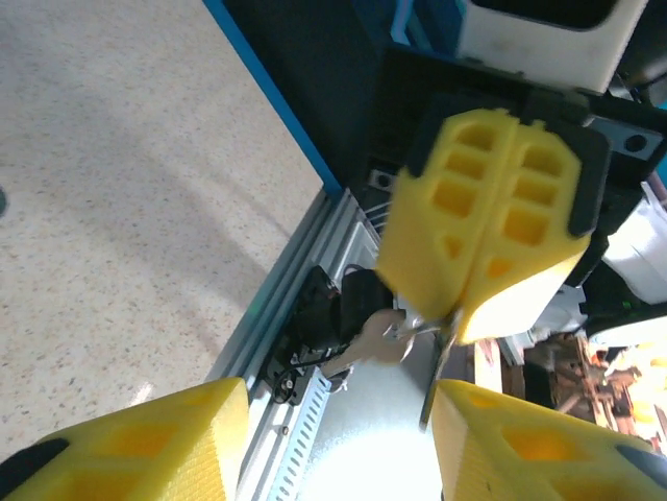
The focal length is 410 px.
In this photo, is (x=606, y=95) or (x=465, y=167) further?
(x=606, y=95)

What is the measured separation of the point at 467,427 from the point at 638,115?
126mm

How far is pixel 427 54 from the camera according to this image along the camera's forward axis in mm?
137

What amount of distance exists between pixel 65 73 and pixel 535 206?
436 millimetres

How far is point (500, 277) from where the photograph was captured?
0.093 metres

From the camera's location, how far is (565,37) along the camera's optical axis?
0.404ft

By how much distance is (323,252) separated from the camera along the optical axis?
0.639 metres

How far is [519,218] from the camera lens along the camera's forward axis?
0.102 m

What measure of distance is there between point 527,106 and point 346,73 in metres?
0.576

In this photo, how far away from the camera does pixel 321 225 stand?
2.192 feet

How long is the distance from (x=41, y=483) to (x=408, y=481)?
698 mm

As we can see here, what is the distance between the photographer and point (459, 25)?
552 mm

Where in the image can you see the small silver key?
(367, 346)

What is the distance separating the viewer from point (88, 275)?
1.118 feet

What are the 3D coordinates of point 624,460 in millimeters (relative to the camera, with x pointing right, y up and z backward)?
(42, -31, -59)

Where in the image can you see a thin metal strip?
(438, 378)

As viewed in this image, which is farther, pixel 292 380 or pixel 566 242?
pixel 292 380

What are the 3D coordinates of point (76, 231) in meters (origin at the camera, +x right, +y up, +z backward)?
(-0.219, 0.016, -0.343)

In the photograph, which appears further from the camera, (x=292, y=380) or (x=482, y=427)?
(x=292, y=380)
